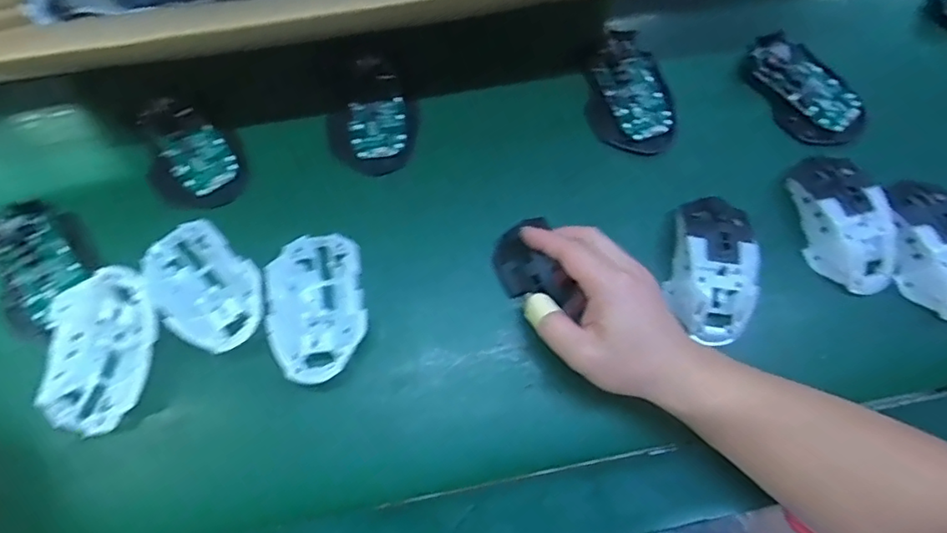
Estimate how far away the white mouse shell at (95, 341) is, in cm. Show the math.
Opposite edges: (114, 265), (84, 437)
Physical span ≈ 12.7 cm
Span in pixels = √((114 − 84)² + (437 − 265)²) = 175 px
Focal length ≈ 590 px
Distance from the camera = focal length × physical span ÷ span in pixels = 590 × 12.7 ÷ 175 = 42.8 cm
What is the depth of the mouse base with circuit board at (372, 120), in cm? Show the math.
Opposite edges: (372, 50), (372, 176)
Physical span ≈ 10.8 cm
Span in pixels = 176 − 50 = 126 px
Distance from the camera = focal length × physical span ÷ span in pixels = 590 × 10.8 ÷ 126 = 50.6 cm
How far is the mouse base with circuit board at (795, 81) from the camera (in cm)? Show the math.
Opposite edges: (748, 48), (853, 139)
Physical span ≈ 12.2 cm
Span in pixels = √((853 − 748)² + (139 − 48)²) = 139 px
Distance from the camera = focal length × physical span ÷ span in pixels = 590 × 12.2 ÷ 139 = 51.8 cm
